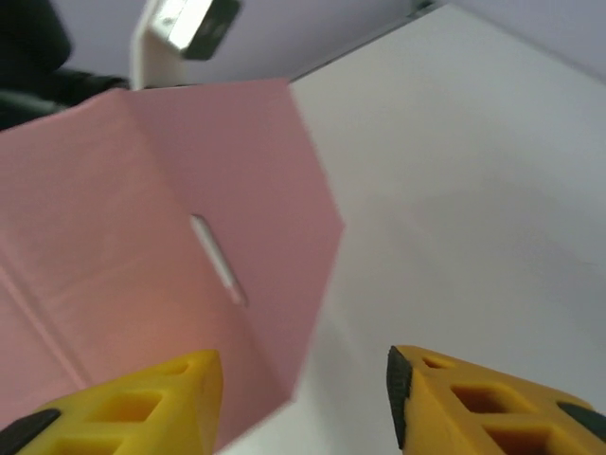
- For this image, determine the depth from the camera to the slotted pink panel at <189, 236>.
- 104 millimeters
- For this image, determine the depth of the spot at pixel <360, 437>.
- 354 millimeters
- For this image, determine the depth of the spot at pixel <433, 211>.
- 470 millimeters
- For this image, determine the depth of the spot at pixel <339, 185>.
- 532 millimeters
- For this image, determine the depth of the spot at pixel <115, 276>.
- 97 millimeters
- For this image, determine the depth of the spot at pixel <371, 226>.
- 481 millimeters
